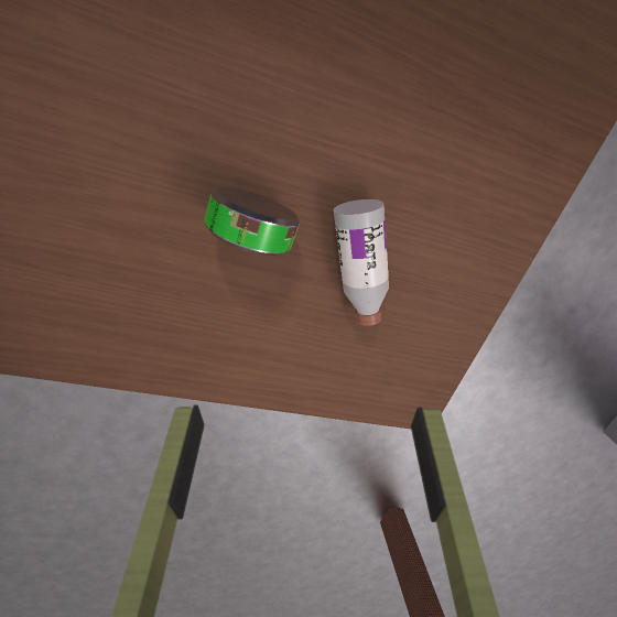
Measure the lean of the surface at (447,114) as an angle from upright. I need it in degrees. 90
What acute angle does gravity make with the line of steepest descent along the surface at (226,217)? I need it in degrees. 54
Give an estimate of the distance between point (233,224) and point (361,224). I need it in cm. 12.5
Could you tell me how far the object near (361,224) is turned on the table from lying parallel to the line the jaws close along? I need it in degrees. 80
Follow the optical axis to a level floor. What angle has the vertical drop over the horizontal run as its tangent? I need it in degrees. 60
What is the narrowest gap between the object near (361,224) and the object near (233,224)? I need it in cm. 3.9
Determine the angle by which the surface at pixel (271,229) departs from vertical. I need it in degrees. 70
